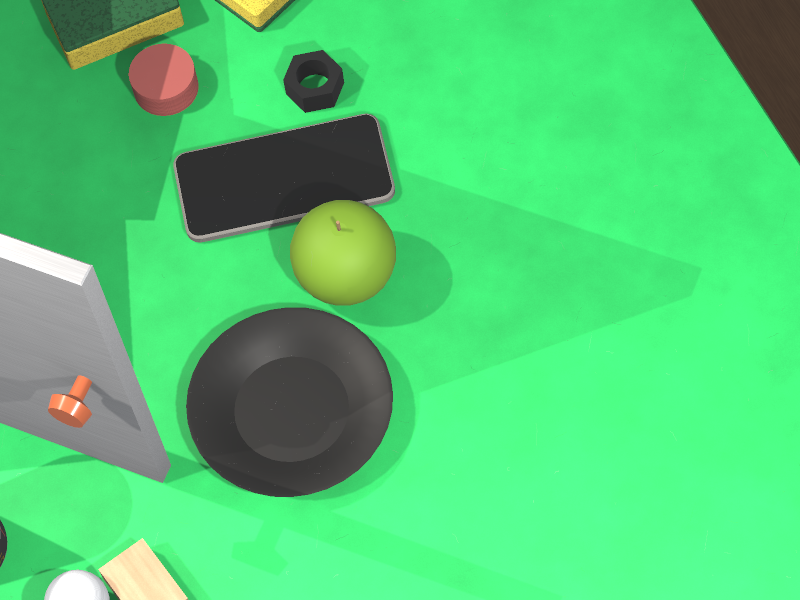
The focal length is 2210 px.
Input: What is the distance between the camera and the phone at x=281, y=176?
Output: Around 1.61 m.
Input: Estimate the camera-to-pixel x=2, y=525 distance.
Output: Around 1.49 m.
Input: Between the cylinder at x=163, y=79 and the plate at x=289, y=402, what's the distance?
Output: Around 0.27 m.
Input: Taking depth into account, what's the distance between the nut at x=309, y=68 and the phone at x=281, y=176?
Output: Around 0.09 m.
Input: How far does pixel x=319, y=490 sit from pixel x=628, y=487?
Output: Around 0.21 m.
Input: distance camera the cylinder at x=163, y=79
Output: Around 1.63 m.
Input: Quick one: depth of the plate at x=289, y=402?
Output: Around 1.53 m.
